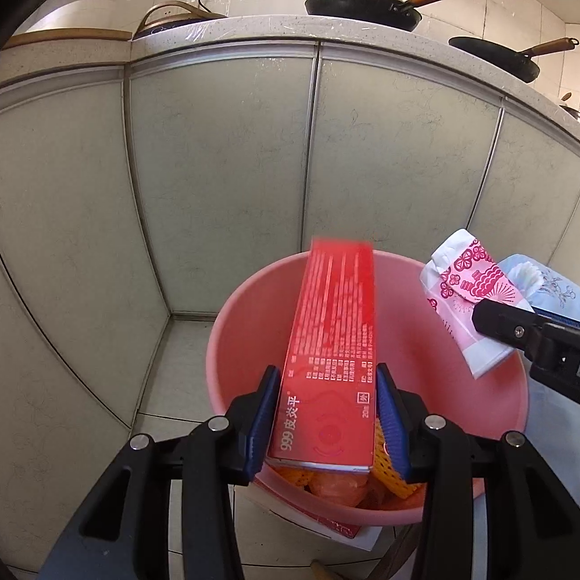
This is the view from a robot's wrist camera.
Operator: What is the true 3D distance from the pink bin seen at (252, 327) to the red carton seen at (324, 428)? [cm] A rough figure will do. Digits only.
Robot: 12
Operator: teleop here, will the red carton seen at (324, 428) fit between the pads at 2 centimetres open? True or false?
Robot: false
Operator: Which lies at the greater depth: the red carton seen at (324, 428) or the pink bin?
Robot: pink bin
